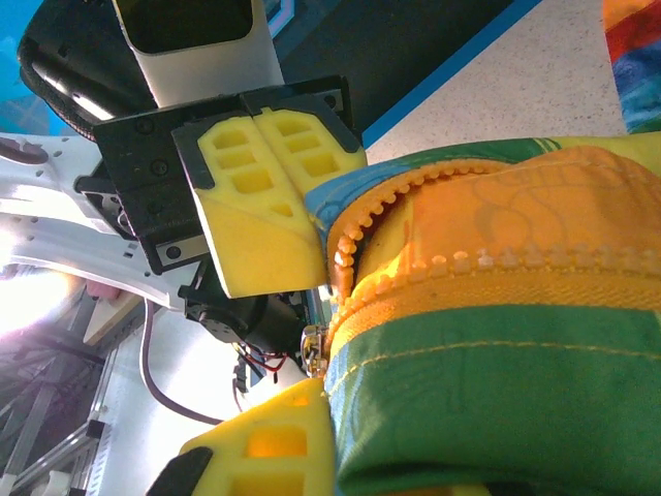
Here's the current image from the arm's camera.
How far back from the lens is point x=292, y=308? 19.7in
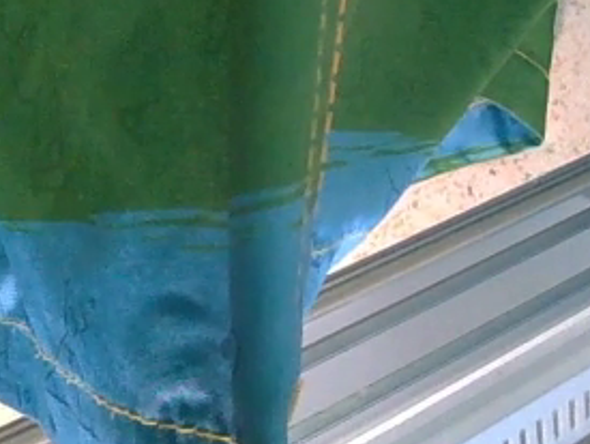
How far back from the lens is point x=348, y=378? 13.1in
